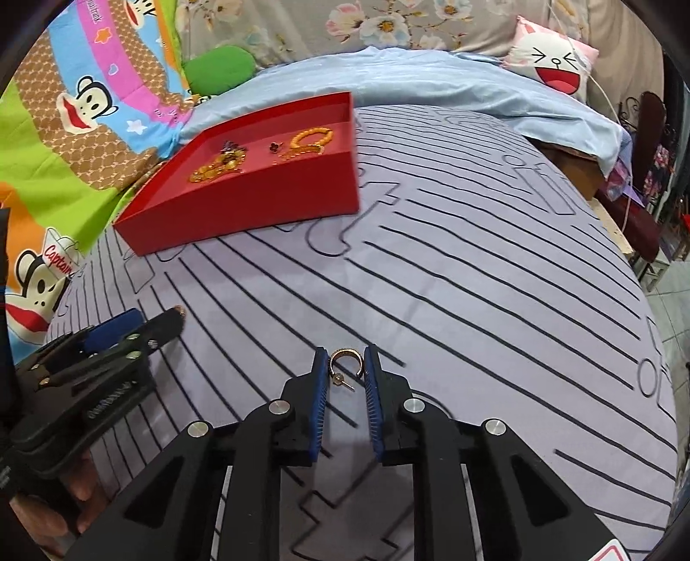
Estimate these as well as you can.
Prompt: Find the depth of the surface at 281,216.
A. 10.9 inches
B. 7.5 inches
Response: B.

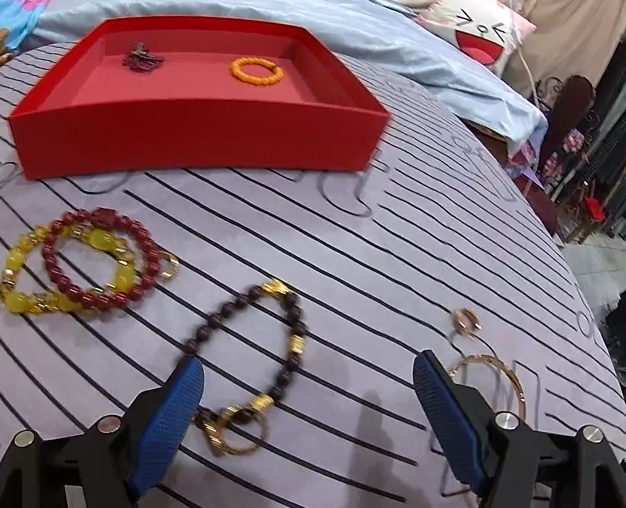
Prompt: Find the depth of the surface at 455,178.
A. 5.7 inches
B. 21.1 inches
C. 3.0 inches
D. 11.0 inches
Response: D.

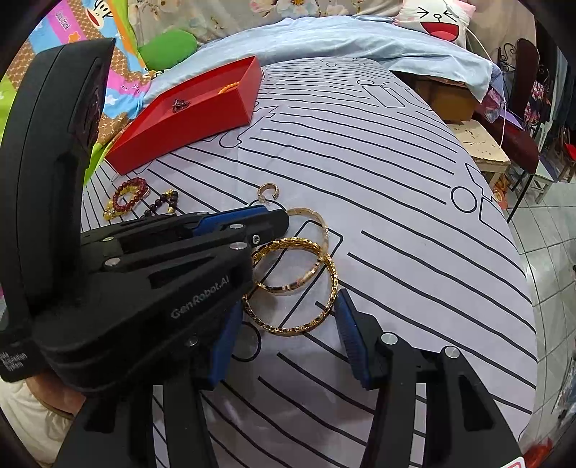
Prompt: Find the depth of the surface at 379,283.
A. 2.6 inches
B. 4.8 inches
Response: B.

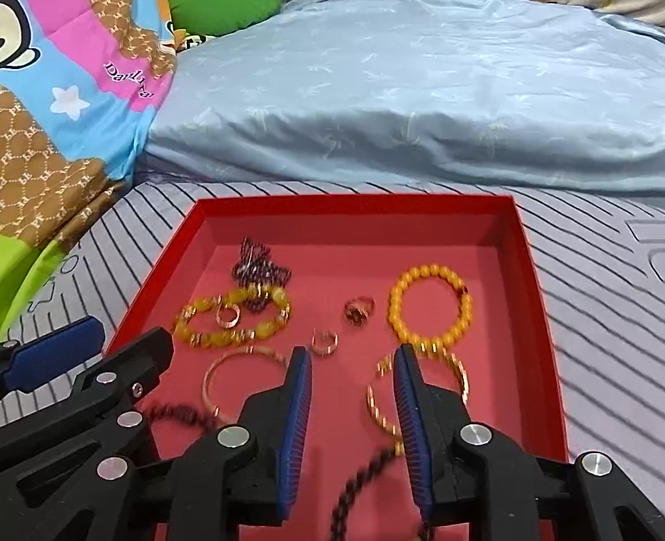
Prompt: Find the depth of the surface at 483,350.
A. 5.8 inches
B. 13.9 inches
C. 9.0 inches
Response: C.

